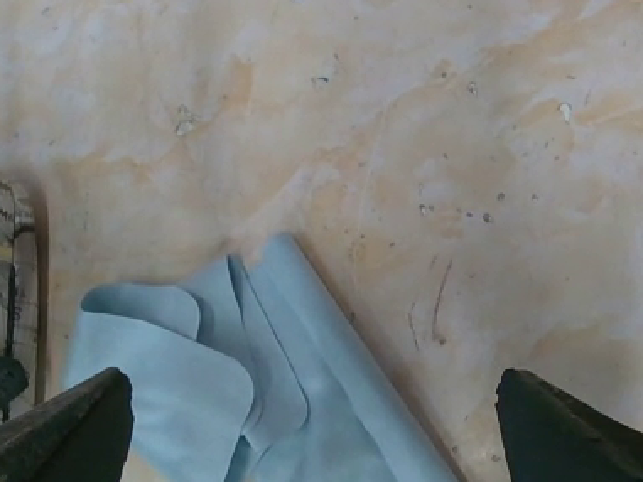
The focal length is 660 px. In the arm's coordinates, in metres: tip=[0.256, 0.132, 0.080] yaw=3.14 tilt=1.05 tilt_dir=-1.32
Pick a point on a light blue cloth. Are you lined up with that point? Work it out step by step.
Light blue cloth: pixel (255, 380)
Where the gripper would land if lowered straight down: (409, 380)
Error right in the image ≈ -0.051 m
Error up in the image ≈ 0.000 m
Image right, in the arm's axes = (cos(yaw), sin(yaw)) = (cos(3.14), sin(3.14)) = (-1.000, 0.002)
Image up, in the arm's axes = (-sin(yaw), cos(yaw)) = (-0.002, -1.000)
Move = error right · image right + error up · image up = -0.051 · (-1.000, 0.002) + 0.000 · (-0.002, -1.000) = (0.051, 0.000) m
Target = tip + move = (0.256, 0.132) + (0.051, 0.000) = (0.307, 0.132) m
Length of the move = √(0.051² + 0.000²) = 0.051 m
Lined up (within 0.02 m)? 0.051 ≥ 0.02, so no
